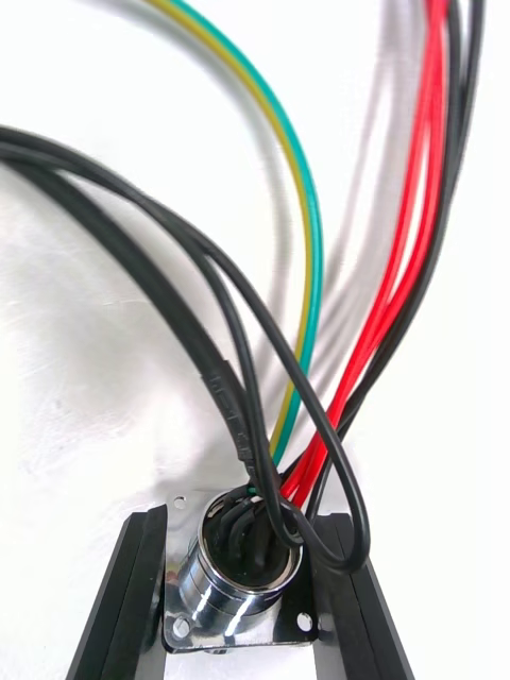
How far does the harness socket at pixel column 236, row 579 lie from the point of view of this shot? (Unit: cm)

About 8.7 cm.

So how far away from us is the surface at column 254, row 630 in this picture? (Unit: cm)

8.9 cm or so.

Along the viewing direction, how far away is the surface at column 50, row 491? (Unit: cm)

It's 11.6 cm away.

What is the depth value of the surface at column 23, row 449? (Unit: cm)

Close to 11.2 cm.

